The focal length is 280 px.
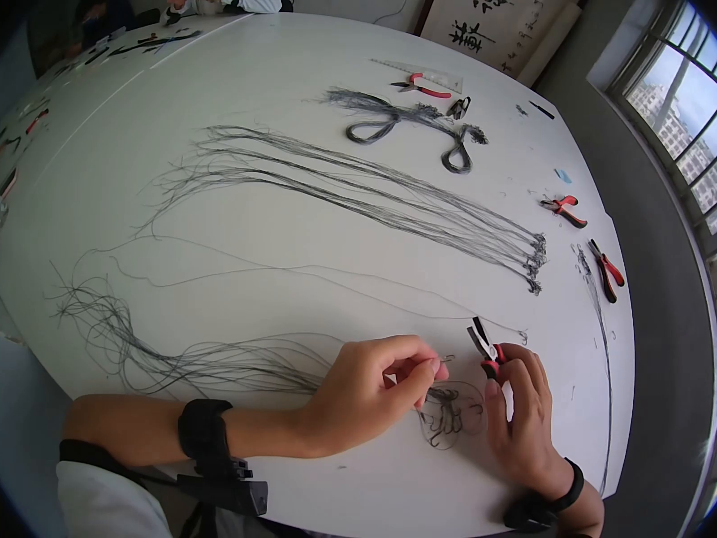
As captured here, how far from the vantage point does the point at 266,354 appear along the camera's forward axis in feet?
0.718

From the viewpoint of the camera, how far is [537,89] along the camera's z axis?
1.151 metres

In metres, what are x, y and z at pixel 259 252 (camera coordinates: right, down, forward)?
(-0.095, -0.016, 0.252)

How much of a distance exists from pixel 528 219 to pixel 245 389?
41.5 centimetres

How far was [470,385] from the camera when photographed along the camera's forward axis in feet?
0.773

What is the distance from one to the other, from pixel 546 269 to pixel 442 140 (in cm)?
24.4

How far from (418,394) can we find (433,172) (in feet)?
0.925

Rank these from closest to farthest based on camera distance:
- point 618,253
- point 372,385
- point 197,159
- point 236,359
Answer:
point 372,385 → point 236,359 → point 197,159 → point 618,253

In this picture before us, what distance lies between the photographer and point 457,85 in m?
0.531

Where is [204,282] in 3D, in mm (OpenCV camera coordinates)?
(-144, 13, 229)

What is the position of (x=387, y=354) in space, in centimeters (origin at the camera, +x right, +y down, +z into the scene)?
(1.8, 5.6, 17.3)

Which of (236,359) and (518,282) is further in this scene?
(518,282)

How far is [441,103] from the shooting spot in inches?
17.63

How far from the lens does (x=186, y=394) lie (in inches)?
7.30

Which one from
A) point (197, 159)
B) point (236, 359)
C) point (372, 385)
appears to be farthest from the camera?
point (197, 159)

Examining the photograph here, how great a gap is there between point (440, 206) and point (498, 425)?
25.0 cm

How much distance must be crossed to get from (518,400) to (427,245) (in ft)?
0.600

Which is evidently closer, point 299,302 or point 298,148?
point 299,302

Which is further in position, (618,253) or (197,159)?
(618,253)

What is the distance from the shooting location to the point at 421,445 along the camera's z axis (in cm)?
20.8

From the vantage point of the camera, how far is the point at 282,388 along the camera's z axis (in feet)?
0.690

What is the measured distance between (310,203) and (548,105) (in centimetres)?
97.9

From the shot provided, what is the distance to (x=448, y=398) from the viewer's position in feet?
0.750
